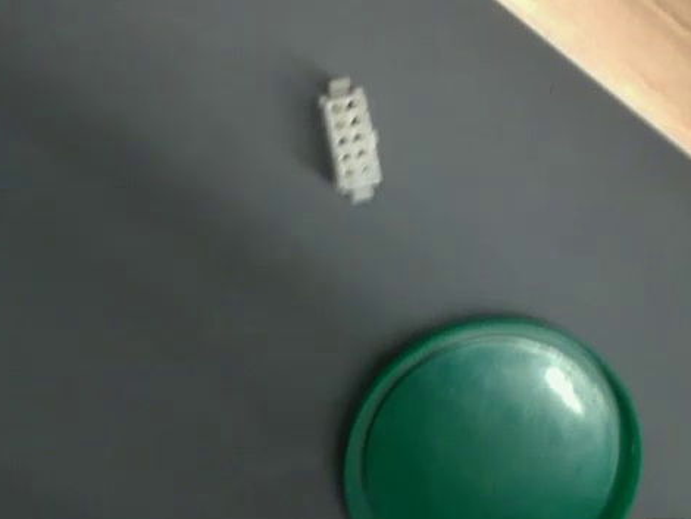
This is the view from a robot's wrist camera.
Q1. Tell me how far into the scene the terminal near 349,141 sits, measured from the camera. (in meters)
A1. around 0.226 meters

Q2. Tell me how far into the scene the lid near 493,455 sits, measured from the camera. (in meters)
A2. around 0.265 meters

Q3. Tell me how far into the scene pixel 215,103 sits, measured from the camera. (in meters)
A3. around 0.242 meters

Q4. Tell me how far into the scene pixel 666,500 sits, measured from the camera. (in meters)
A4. around 0.275 meters

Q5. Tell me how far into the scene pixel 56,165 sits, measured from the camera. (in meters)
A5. around 0.242 meters

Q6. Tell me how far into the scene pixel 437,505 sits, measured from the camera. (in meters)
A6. around 0.266 meters

